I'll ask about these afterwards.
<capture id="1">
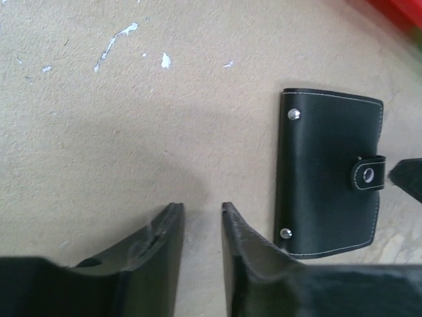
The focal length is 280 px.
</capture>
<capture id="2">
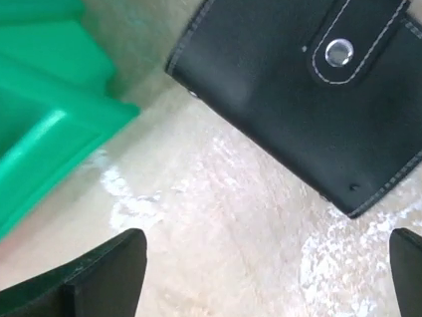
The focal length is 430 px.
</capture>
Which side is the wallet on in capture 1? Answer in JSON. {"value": "right"}
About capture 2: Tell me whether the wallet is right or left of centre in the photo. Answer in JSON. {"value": "right"}
